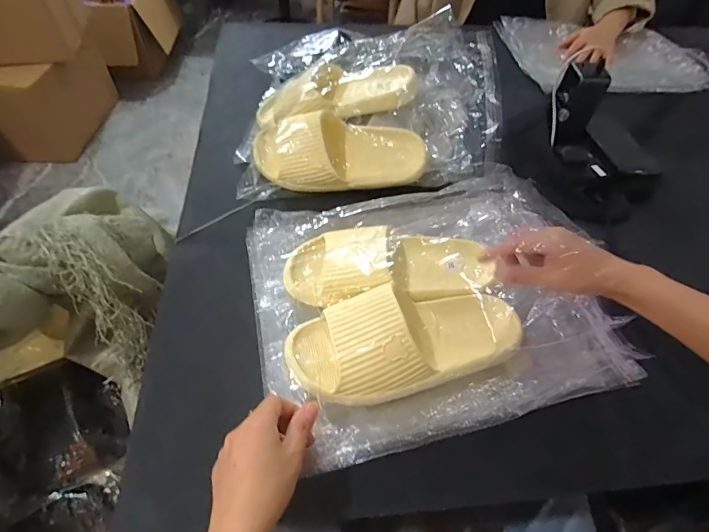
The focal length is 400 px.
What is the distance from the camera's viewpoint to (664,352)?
0.438 metres

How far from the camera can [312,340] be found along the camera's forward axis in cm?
41.7

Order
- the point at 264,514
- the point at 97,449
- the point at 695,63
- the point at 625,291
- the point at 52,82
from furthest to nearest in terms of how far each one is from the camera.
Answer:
the point at 52,82, the point at 695,63, the point at 97,449, the point at 625,291, the point at 264,514

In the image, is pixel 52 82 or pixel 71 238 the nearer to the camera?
pixel 71 238

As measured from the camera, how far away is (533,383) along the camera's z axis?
40.6 cm

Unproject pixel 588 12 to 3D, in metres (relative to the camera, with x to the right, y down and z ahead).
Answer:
(0.651, -0.706, 1.102)

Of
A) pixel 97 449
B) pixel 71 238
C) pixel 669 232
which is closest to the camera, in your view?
pixel 71 238

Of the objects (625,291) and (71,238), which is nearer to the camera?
(625,291)

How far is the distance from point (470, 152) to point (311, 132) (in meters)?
0.224

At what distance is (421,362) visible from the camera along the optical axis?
38.6 centimetres

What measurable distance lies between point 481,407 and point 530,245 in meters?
0.175

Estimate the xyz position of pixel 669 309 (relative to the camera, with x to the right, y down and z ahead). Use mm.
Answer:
(284, 39, 357)

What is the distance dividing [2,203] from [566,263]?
228.6 centimetres

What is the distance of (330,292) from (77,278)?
278 mm

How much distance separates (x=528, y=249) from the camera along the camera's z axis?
42.5cm

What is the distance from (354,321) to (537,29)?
95.2 centimetres

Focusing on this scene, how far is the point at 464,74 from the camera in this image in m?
0.586

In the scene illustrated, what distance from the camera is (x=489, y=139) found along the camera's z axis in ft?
1.817

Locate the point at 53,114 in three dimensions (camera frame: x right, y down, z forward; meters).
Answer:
(-1.515, -0.760, 1.993)

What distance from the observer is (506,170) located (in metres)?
0.532

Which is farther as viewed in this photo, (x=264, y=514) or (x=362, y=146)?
(x=362, y=146)

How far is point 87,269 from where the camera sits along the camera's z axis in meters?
0.434

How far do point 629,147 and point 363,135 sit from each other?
18.32 inches
